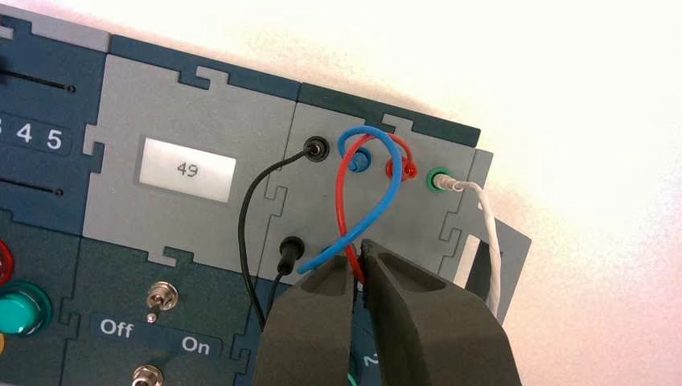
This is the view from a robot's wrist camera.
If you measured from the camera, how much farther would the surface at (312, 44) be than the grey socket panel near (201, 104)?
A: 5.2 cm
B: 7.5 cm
B
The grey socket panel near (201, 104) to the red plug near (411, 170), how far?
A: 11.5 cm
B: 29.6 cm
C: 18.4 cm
A
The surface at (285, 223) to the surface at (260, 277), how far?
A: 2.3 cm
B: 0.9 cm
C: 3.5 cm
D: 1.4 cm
C
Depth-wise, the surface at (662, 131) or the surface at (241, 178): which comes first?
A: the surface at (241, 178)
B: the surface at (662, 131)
A
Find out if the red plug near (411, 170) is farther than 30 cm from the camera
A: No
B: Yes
A
